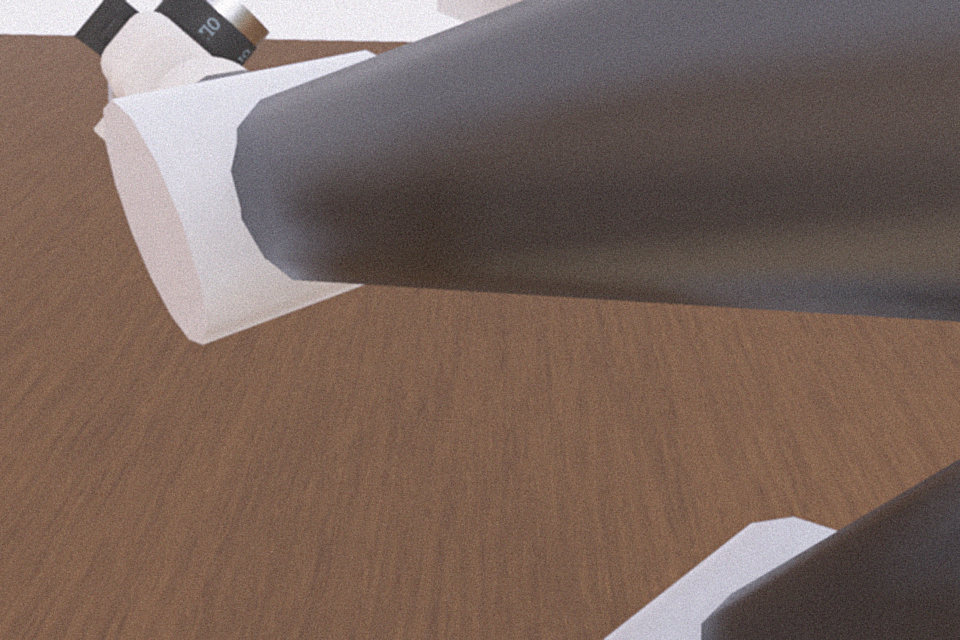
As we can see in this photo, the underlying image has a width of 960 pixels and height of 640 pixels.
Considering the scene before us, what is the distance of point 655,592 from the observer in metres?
1.323

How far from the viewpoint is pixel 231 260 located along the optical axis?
0.290 m

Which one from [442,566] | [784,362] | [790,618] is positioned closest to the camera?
[790,618]

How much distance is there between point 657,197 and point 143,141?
8.42 inches

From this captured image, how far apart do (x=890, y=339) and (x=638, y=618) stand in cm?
193.9

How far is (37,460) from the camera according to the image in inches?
61.52

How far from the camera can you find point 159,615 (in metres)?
1.276

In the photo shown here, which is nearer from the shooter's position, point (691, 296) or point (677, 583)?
point (691, 296)

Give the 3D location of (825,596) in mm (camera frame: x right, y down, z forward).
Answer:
(86, 69, 187)

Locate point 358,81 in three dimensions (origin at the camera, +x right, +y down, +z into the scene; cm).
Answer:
(-3.7, -7.2, 22.8)

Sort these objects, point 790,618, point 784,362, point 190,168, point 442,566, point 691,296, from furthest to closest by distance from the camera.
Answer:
1. point 784,362
2. point 442,566
3. point 190,168
4. point 790,618
5. point 691,296

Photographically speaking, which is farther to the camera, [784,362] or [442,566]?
[784,362]

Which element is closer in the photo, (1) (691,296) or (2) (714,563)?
(1) (691,296)

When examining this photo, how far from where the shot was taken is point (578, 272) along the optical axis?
17.5 cm

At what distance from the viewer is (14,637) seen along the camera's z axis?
1.240 m

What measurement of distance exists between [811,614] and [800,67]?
0.139 meters

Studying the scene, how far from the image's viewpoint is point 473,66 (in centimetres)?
18.0

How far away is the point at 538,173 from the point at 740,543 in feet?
0.662

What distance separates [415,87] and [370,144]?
0.071ft

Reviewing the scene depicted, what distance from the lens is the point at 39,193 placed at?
2567 mm

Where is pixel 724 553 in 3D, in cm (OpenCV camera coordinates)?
(9.6, 9.1, 29.6)

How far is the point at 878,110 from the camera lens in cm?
10.8

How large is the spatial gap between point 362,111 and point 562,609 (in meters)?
1.224
